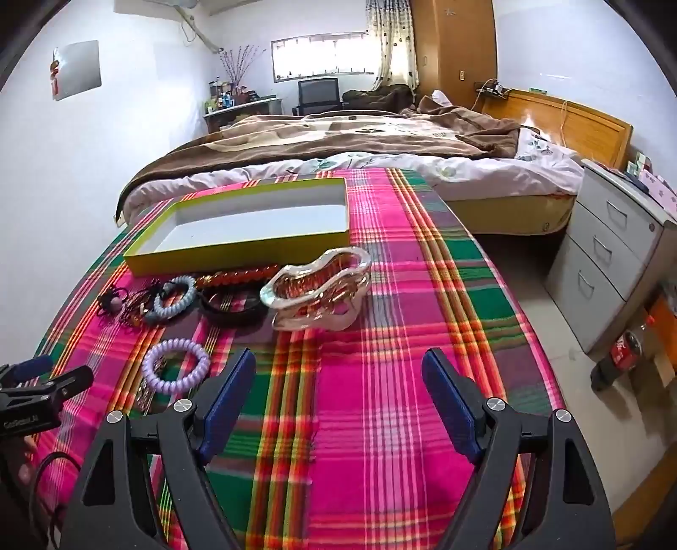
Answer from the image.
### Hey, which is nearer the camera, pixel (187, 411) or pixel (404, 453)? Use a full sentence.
When pixel (187, 411) and pixel (404, 453) are compared by distance to the camera, the closer is pixel (187, 411).

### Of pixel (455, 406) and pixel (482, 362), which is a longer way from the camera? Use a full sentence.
Between pixel (482, 362) and pixel (455, 406), the one that lies farther from the camera is pixel (482, 362).

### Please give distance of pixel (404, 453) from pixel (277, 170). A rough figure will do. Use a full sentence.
Pixel (277, 170) lies at a distance from pixel (404, 453) of about 0.74 m.

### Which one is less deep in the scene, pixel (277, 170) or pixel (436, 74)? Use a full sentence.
Weighing pixel (277, 170) against pixel (436, 74) for camera distance, the nearer is pixel (277, 170).

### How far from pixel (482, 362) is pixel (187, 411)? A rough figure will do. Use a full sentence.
As the crow flies, pixel (187, 411) to pixel (482, 362) is 0.18 m.

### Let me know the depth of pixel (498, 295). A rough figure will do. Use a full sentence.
Seen from the camera, pixel (498, 295) lies at a depth of 0.20 m.

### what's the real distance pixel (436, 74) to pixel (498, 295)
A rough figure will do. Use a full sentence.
Between pixel (436, 74) and pixel (498, 295), the distance is 2.30 m.

